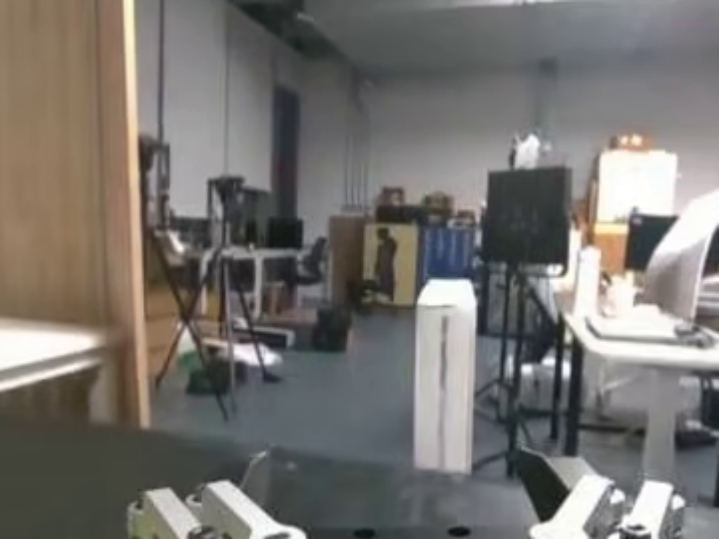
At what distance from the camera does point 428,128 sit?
25.461 feet

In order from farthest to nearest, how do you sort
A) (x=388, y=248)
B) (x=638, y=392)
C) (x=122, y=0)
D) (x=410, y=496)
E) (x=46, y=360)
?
(x=388, y=248)
(x=638, y=392)
(x=122, y=0)
(x=46, y=360)
(x=410, y=496)

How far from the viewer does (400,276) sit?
7.636 m

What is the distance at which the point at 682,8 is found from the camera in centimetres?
615.8

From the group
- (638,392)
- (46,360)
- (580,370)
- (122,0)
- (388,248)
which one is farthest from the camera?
(388,248)

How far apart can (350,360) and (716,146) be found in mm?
4826

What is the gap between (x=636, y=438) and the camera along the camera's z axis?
126.11 inches

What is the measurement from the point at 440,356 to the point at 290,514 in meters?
0.765

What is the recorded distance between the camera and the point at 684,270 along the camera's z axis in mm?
2244

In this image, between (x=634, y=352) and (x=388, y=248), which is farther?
(x=388, y=248)

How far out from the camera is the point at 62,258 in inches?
66.44

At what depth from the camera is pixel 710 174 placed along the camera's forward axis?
7.055 metres

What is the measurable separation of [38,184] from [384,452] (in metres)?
1.925

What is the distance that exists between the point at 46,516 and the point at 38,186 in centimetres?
137.1

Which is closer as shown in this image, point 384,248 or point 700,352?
point 700,352

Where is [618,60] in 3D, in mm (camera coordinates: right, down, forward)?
(2816, -2262, 7249)

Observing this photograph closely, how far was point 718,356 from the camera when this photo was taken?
128.4cm

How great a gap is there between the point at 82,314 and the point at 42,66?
0.619 meters

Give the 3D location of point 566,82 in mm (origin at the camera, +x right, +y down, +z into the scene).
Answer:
(2293, -2060, 7388)

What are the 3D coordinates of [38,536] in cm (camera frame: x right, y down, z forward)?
(-23.3, 19.3, 46.6)

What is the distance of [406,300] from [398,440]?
4.472 meters

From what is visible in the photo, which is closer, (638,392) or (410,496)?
(410,496)

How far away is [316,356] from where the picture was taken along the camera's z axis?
5.074 m
